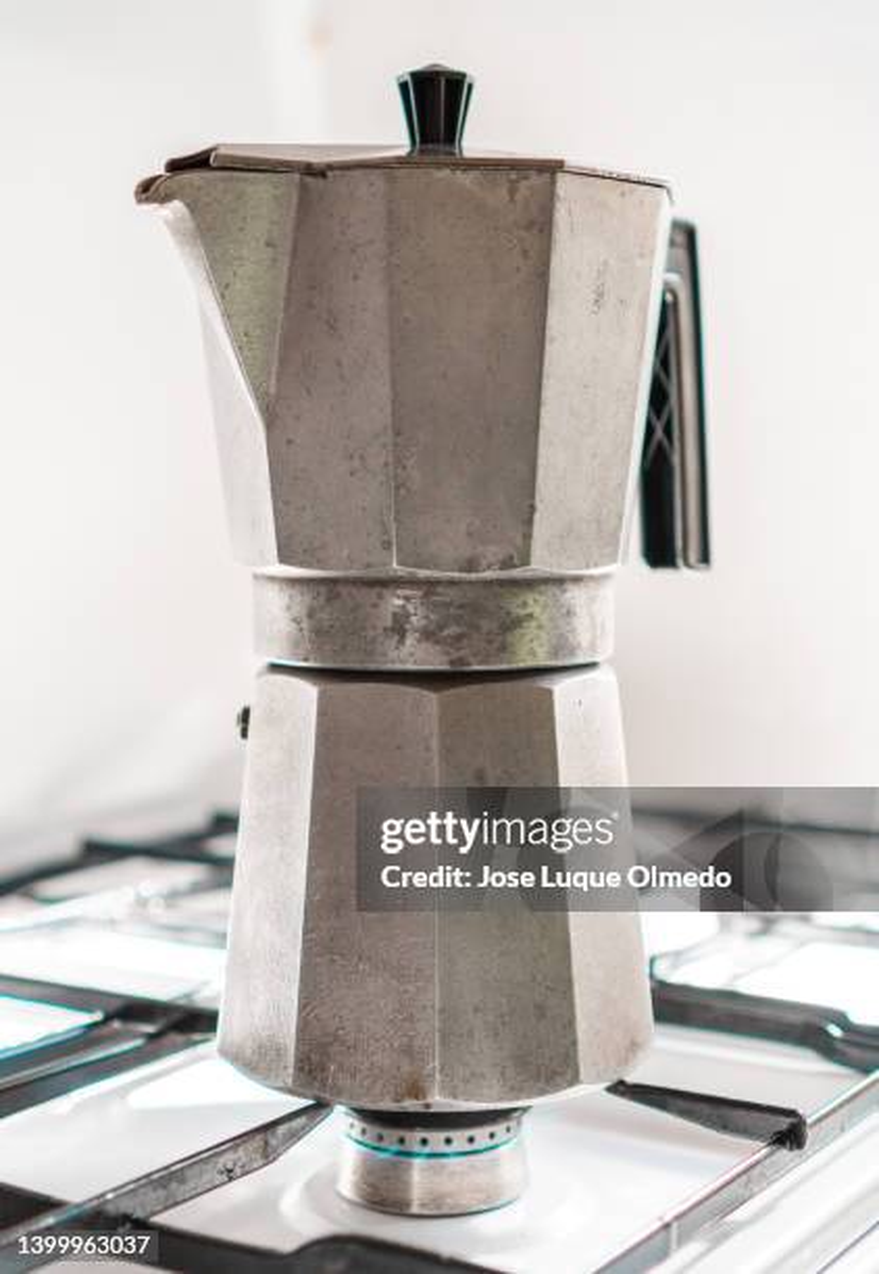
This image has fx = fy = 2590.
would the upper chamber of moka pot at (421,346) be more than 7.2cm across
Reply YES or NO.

YES.

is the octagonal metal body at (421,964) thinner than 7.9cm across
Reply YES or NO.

NO.

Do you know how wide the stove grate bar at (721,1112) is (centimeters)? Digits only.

0.9

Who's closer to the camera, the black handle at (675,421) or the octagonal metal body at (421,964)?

octagonal metal body

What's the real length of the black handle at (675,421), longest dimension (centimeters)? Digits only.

9.5

